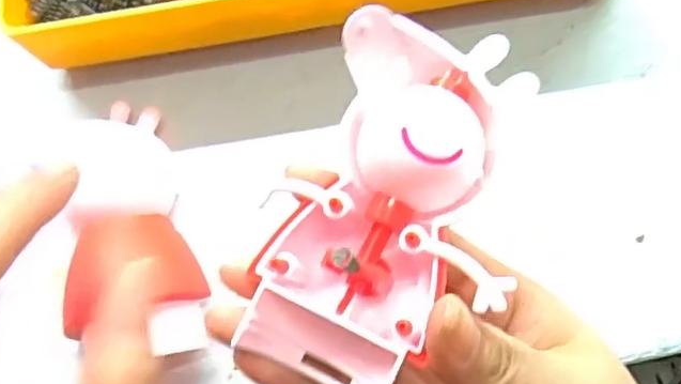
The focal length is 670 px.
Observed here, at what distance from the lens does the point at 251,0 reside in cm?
25.6

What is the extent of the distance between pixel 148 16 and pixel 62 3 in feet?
0.127

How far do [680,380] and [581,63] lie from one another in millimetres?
223

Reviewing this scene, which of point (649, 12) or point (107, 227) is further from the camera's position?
point (649, 12)

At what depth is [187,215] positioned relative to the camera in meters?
0.260

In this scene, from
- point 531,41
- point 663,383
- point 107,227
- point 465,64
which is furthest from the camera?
point 663,383

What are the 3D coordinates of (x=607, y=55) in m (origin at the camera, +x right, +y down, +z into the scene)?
(0.109, -0.056, 0.272)

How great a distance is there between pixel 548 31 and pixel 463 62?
0.106 metres

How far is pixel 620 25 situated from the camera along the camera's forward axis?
0.897ft

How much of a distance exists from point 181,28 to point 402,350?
155 millimetres

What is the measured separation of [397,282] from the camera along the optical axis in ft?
0.630

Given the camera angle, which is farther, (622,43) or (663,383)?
(663,383)

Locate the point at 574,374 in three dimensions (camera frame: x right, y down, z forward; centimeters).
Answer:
(6.5, 5.1, 18.5)

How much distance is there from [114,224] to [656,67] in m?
0.219

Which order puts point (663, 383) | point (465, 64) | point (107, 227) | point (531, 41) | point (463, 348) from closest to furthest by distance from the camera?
1. point (463, 348)
2. point (465, 64)
3. point (107, 227)
4. point (531, 41)
5. point (663, 383)

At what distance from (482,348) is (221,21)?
0.524 feet

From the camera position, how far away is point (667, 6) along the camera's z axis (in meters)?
0.275

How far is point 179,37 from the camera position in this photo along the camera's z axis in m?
0.261

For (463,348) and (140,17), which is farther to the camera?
(140,17)

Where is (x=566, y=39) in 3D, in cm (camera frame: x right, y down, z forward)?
(9.2, -6.2, 27.3)

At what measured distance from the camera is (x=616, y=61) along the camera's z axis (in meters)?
0.271

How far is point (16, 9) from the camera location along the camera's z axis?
0.258 metres

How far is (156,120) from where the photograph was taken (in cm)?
27.0
